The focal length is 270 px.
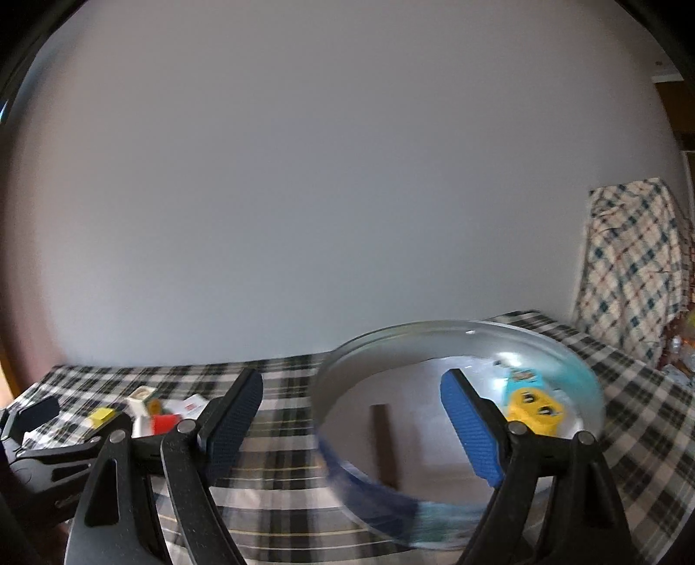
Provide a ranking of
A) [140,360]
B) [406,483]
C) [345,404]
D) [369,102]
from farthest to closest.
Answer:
[140,360] → [369,102] → [345,404] → [406,483]

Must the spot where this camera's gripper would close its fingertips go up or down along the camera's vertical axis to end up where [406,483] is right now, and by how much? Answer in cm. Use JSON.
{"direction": "down", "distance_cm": 10.5}

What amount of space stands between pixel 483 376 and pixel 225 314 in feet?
1.243

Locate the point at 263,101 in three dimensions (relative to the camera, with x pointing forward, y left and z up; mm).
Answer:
(311, 132, 303)

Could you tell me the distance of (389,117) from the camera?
347mm

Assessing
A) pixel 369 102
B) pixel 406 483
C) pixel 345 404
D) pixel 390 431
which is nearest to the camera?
pixel 406 483

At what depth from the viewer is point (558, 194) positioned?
43.2cm

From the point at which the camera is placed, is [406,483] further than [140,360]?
No

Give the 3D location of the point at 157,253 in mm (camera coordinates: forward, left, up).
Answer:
(348, 314, 75)

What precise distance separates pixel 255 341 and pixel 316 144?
1.040 feet

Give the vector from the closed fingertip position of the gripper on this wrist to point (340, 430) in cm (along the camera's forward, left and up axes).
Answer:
(10.6, 1.1, -8.9)

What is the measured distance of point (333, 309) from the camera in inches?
16.20

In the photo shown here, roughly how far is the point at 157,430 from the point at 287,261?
0.942 feet

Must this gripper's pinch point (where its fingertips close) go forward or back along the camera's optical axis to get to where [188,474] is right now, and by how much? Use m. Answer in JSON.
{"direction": "back", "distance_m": 0.083}

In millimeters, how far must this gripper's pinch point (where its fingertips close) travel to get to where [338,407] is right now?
162

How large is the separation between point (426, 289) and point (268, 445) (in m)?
0.332

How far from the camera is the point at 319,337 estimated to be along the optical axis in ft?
1.371

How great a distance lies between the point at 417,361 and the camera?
0.343m

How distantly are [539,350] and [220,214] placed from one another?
1.526ft

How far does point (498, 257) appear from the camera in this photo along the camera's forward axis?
440 mm

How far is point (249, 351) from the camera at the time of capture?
404mm

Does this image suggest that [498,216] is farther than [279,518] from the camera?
Yes

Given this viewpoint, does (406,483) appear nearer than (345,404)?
Yes

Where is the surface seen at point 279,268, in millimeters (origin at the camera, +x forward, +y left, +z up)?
(385, 105, 45)

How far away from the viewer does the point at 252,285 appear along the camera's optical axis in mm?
384

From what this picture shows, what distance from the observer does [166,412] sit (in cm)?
26.0

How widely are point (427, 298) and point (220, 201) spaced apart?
1.196ft
